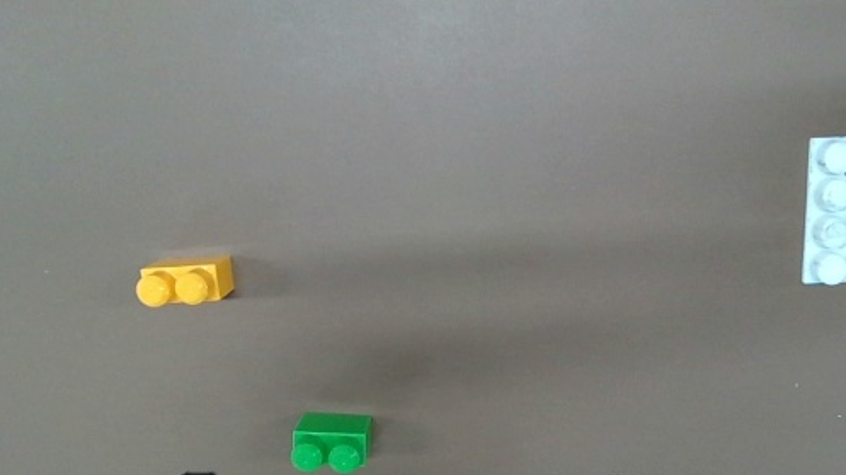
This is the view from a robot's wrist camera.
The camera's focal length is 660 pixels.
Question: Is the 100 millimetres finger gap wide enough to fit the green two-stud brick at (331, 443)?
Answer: yes

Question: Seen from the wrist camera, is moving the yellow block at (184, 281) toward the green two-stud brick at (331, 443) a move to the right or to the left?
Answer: right

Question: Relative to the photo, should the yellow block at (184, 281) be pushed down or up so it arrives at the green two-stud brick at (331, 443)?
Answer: down

